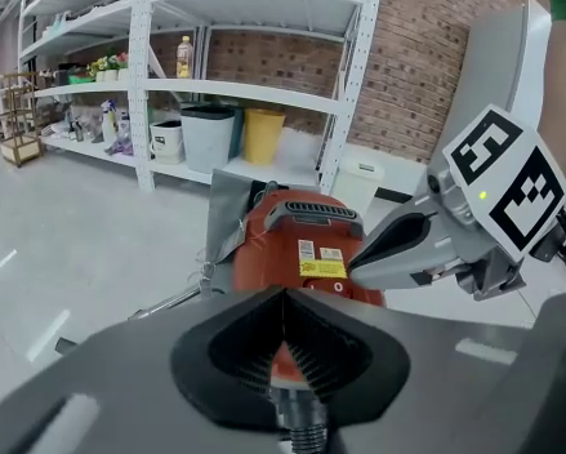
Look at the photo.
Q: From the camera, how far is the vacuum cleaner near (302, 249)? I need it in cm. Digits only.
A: 25.7
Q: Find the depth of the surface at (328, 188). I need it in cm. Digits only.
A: 80.7
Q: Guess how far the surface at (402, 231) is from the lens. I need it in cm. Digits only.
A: 18.4
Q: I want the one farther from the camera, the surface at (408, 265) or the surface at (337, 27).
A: surface at (337, 27)
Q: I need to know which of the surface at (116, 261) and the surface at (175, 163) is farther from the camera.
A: surface at (175, 163)
